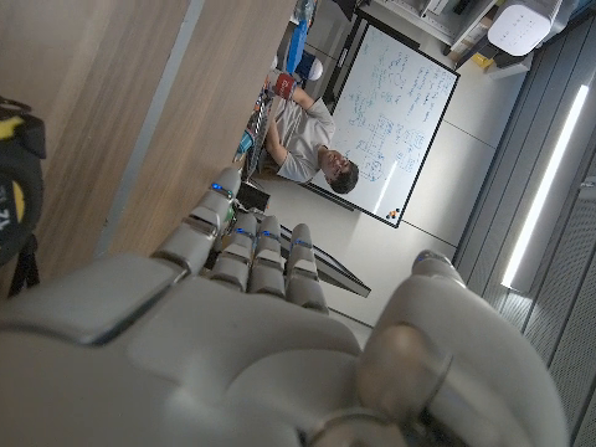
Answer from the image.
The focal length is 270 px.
depth of the whiteboard @ (400, 118)	1.90 meters
the spot at (551, 70) depth value	1.86 meters
the spot at (330, 68) z distance from camera	2.05 meters
the whiteboard @ (400, 118)–the spot at (430, 158) distance	0.43 meters
the spot at (430, 158) camera distance	2.10 meters
